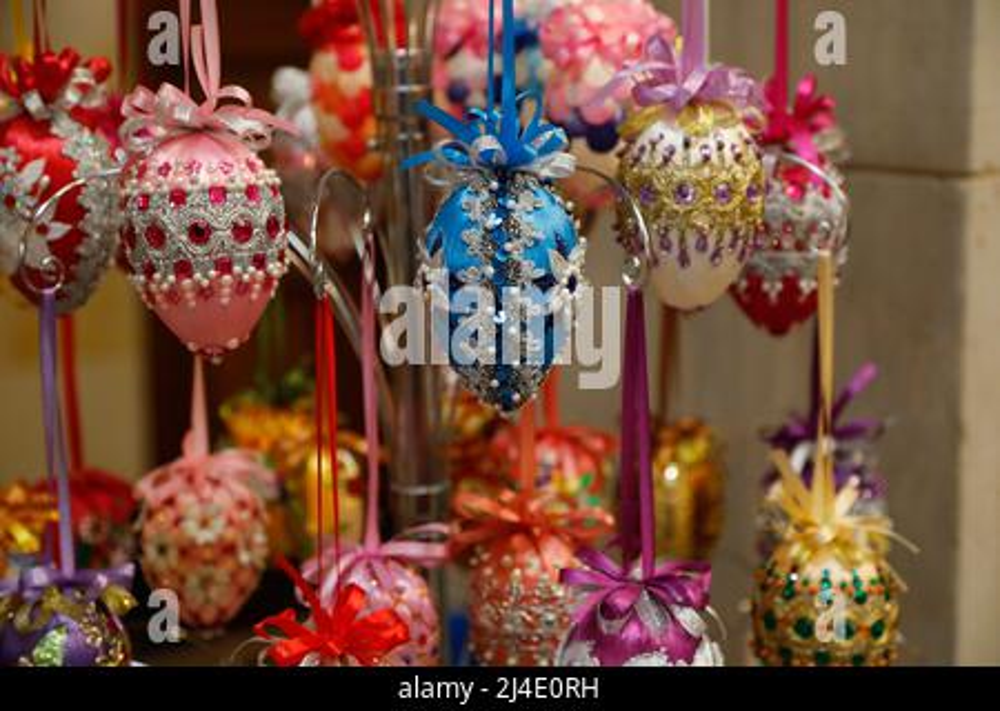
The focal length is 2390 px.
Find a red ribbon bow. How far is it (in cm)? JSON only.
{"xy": [332, 629], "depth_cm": 86.3}
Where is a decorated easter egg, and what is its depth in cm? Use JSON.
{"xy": [796, 207], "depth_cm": 92.9}
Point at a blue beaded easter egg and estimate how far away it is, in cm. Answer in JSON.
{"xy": [503, 283], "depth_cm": 79.9}
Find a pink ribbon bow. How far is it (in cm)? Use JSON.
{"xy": [685, 81], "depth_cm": 86.1}
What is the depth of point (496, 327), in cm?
80.3
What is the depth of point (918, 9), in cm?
105.7
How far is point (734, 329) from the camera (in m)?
1.221
